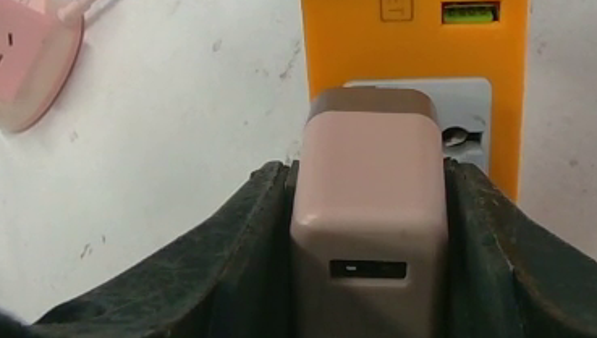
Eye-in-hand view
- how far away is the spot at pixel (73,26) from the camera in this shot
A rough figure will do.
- About 48 cm
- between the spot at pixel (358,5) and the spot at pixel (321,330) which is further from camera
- The spot at pixel (358,5)
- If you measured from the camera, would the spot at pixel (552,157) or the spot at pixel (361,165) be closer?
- The spot at pixel (361,165)
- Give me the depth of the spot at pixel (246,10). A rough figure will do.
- About 36 cm
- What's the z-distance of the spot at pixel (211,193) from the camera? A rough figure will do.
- About 34 cm
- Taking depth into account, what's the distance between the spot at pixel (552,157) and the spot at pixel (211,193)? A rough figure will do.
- About 17 cm
